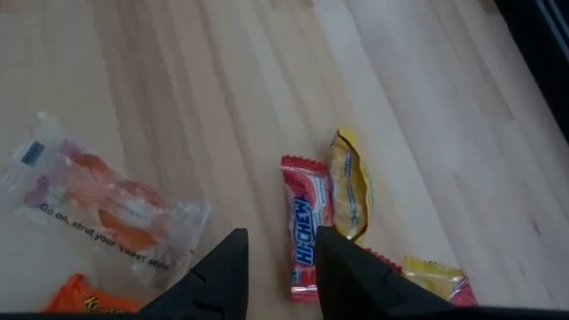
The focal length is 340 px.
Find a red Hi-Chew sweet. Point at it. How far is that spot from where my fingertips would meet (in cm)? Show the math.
Where the fingertips would meet: pixel (273, 240), depth ≈ 10.9 cm
Red Hi-Chew sweet: pixel (304, 171), depth ≈ 14.7 cm
Ahead = object depth - fingertip depth = 14.7 - 10.9 = 3.8 cm
Right of the fingertips ≈ 1.7 cm
Down from the fingertips ≈ -2.4 cm
Distance = √(ahead² + right² + down²) = √(3.8² + 1.7² + (-2.4)²) = 4.8 cm
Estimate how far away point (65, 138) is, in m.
0.130
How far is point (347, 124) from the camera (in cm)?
17.2
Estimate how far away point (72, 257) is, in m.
0.119
